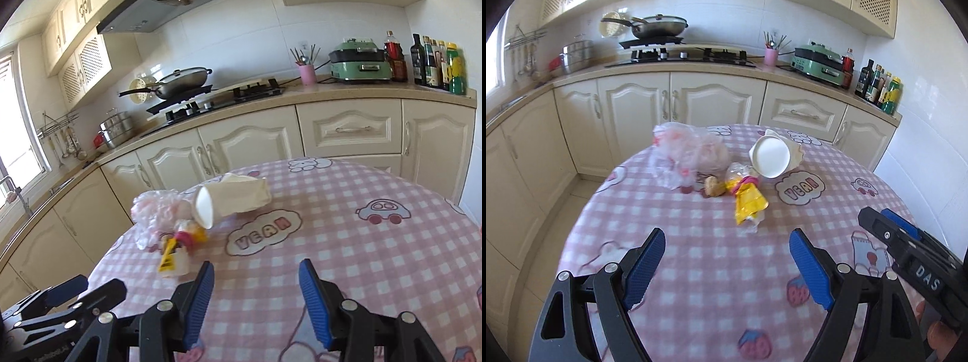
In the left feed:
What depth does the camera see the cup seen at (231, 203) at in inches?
Measured from the camera, the cup seen at (231, 203) is 9 in away.
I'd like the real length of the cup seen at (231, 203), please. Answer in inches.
The object referred to as the cup seen at (231, 203) is roughly 4 in long.
